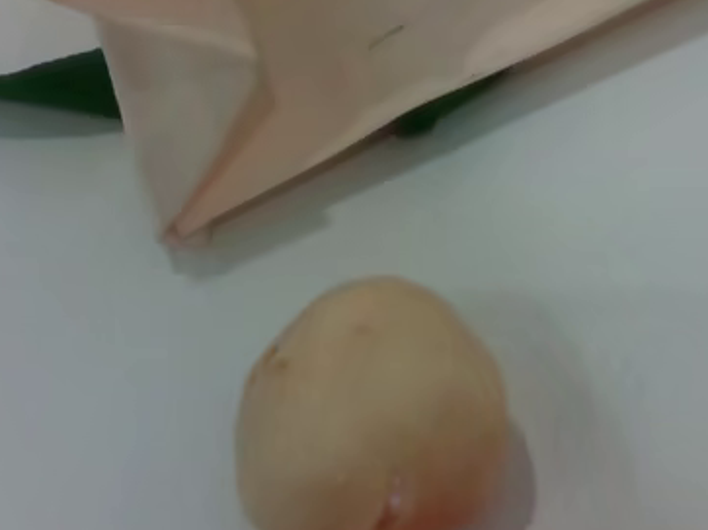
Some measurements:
the surface at (221, 306) camera depth: 318 mm.
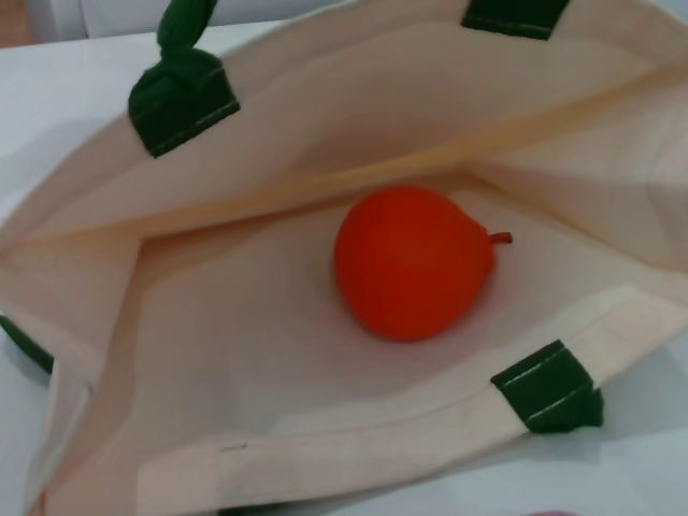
the surface at (14, 454) camera depth: 310 mm.
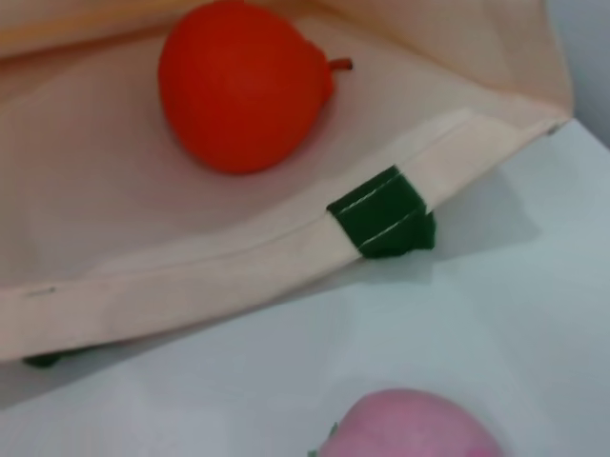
the surface at (383, 261) camera depth: 296 mm.
